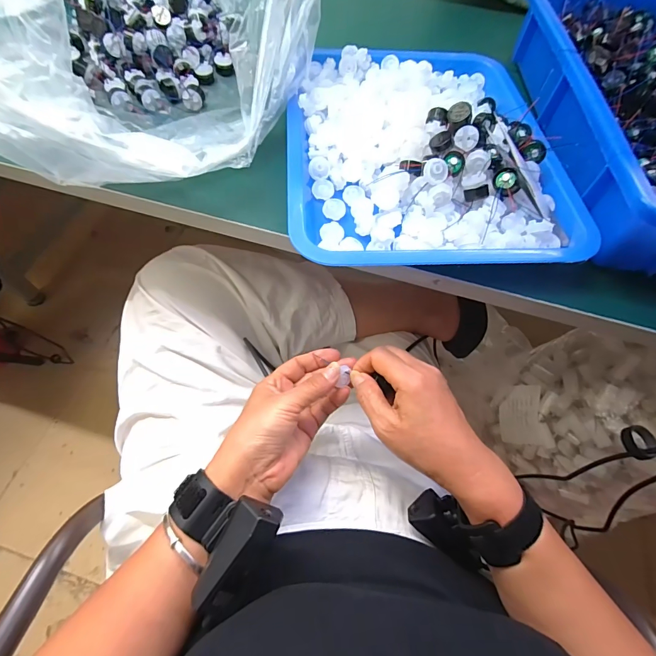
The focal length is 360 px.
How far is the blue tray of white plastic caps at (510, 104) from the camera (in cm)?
36.2
